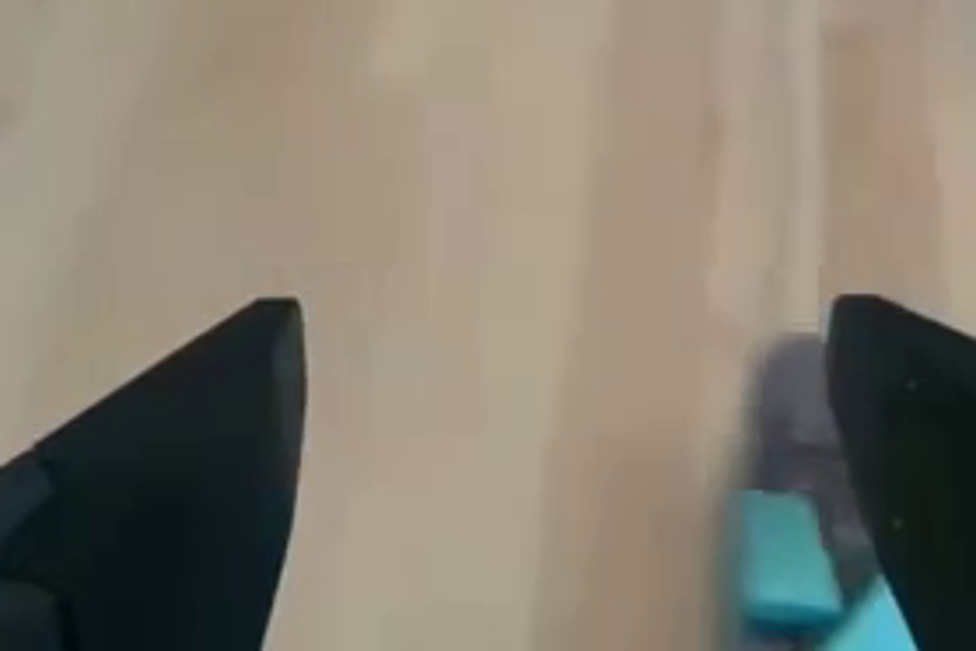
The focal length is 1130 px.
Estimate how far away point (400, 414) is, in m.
0.40
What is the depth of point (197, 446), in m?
0.07
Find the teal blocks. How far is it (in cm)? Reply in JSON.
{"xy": [827, 607], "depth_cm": 33.1}
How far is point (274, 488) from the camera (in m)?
0.09
